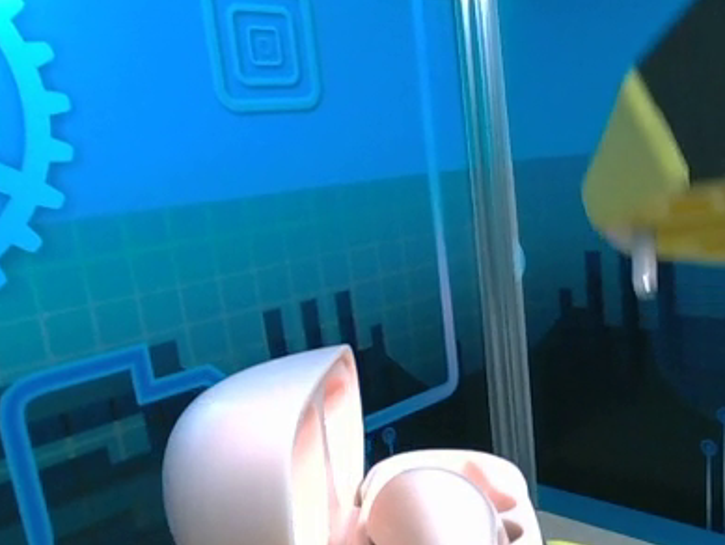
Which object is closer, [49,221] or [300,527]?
[300,527]

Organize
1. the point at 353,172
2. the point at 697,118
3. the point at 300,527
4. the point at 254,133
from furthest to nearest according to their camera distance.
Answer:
the point at 353,172 → the point at 254,133 → the point at 697,118 → the point at 300,527

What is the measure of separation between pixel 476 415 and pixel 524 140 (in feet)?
1.11

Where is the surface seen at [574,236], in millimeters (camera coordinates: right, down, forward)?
(242, -41, 809)

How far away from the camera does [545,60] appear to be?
79.8cm

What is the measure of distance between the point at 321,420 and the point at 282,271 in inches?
24.92

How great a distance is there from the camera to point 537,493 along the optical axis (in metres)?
0.90

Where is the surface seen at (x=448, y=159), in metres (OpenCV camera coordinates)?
(0.100, -0.129, 0.843)

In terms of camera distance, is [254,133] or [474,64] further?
[474,64]

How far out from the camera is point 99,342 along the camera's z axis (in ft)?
1.96

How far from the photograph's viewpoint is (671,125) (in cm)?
16.5

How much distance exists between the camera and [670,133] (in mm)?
165

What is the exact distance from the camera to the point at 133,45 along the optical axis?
2.005ft

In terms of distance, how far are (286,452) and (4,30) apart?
0.58 meters

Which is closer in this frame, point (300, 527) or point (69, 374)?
point (300, 527)

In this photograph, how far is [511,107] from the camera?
0.84 meters

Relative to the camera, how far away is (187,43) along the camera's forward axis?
640 mm

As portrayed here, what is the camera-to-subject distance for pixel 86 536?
0.59m

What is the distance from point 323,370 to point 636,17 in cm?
73.8

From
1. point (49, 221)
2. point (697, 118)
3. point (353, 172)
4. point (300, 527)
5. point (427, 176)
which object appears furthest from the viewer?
point (427, 176)

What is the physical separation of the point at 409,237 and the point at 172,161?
27.9 cm

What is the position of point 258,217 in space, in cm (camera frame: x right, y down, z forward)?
(-9.4, -5.0, 68.8)

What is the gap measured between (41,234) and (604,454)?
63.7cm
